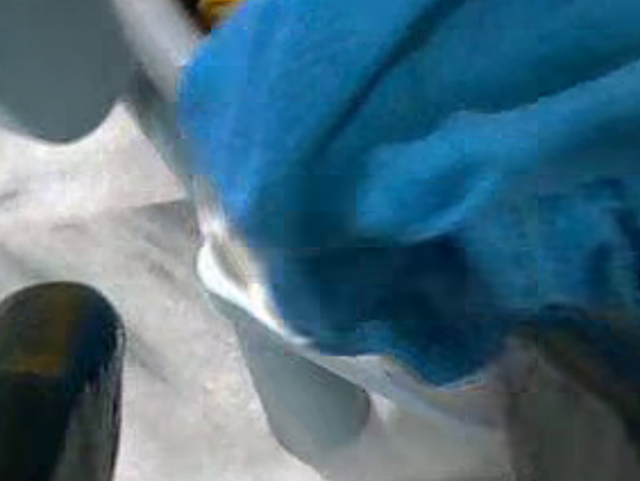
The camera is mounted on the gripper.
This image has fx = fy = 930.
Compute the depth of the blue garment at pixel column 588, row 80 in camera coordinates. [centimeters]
I'd estimate 17.1 cm.
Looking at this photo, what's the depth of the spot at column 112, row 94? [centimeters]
Close to 41.8 cm.
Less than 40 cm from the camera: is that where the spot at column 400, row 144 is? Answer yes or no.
yes
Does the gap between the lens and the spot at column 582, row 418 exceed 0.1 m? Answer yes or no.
no
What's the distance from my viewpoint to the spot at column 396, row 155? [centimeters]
About 16.7 cm.
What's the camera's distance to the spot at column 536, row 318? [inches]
I'd say 4.0 in.
